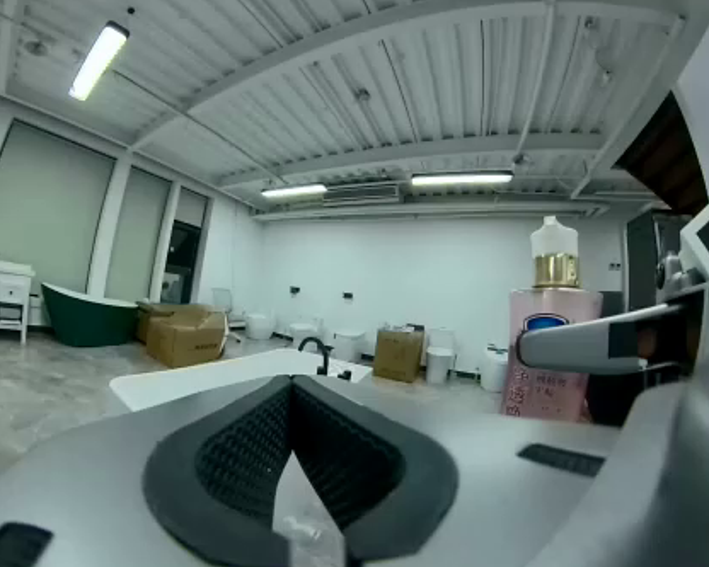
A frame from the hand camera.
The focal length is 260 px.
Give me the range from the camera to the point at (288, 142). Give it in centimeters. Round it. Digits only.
285
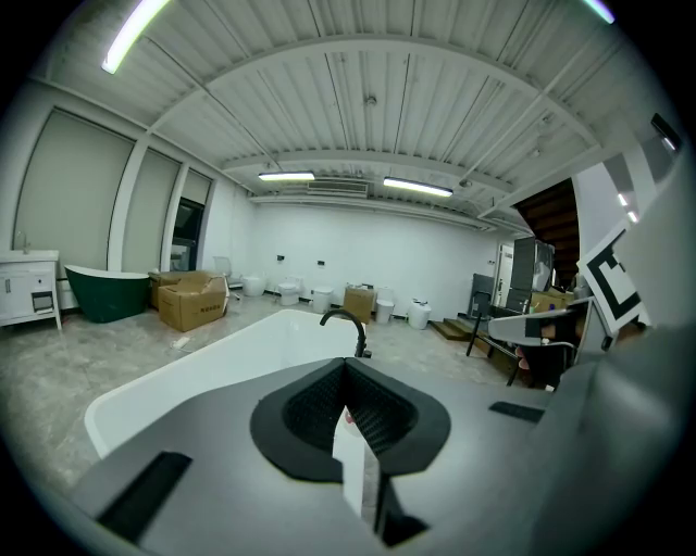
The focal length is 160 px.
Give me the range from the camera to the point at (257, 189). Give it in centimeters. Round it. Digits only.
367
